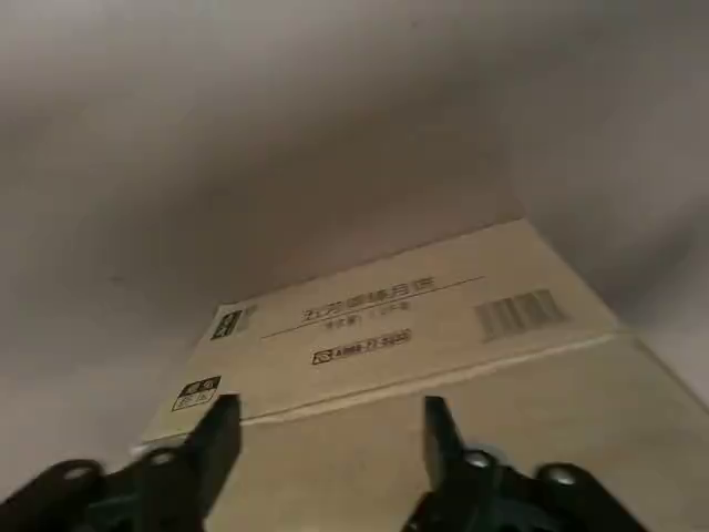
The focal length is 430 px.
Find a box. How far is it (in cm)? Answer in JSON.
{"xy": [479, 320], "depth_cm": 30.1}
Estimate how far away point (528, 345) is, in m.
0.265
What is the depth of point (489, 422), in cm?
24.8
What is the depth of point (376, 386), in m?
0.281
